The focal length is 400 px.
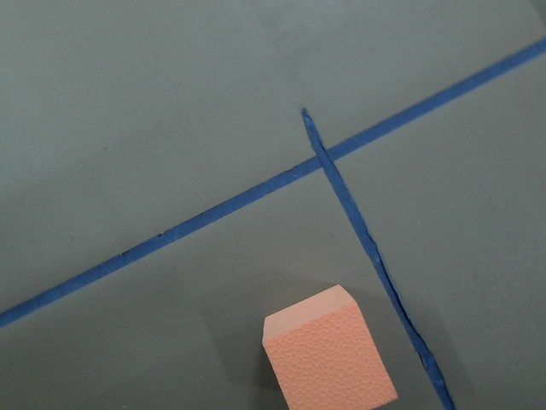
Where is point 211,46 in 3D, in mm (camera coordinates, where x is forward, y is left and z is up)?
(299, 47, 121)

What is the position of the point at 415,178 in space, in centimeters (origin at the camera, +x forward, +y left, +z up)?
(29.0, -10.3, 2.1)

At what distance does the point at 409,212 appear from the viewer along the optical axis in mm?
289

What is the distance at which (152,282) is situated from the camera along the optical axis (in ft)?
0.956

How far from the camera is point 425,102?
293mm

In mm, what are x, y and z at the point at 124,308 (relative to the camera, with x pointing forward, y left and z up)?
(291, 109, -74)

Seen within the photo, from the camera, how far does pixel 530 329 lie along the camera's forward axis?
0.925 ft

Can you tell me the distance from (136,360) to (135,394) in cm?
2.4

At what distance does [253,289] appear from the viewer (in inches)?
11.38

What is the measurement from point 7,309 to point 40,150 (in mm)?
121

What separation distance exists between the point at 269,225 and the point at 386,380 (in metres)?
0.128

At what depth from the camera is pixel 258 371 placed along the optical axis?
286 millimetres

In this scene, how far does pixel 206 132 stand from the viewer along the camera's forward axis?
0.971ft

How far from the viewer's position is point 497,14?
11.59 inches

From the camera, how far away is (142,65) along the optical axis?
30.0cm

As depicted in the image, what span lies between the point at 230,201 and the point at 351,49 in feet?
0.472

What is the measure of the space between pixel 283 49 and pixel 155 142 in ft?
0.387

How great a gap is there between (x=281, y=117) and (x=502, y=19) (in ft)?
0.592
